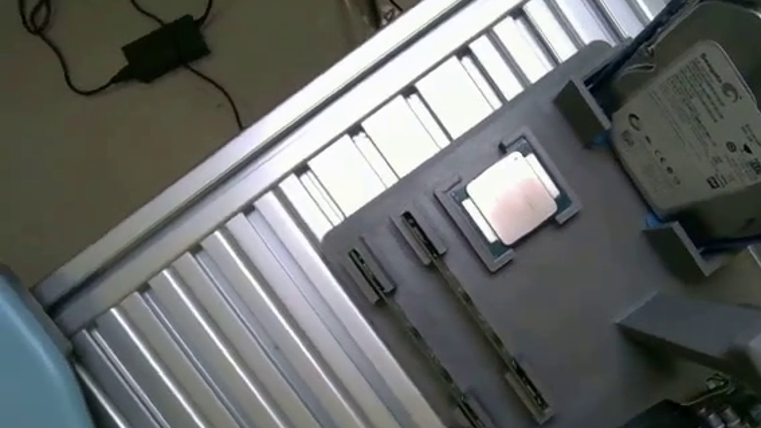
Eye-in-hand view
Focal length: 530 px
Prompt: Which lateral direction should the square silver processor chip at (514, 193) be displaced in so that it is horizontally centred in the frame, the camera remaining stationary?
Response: Left.

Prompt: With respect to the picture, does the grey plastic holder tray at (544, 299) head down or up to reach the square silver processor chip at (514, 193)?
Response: Up.

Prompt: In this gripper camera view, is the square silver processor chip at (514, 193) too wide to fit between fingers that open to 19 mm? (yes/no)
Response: Yes.

